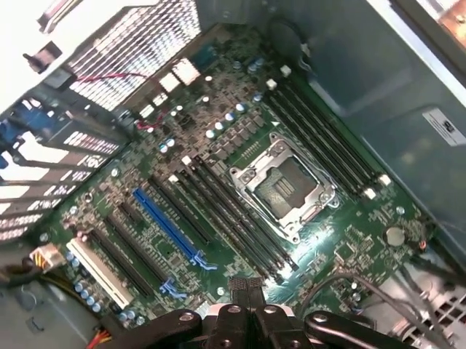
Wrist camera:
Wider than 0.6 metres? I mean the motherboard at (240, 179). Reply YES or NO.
NO

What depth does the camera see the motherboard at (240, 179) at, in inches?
I'd estimate 11.6 inches.

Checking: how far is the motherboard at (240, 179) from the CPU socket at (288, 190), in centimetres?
It comes to 5.1 centimetres.

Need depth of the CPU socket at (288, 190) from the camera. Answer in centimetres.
Approximately 29.7 centimetres.

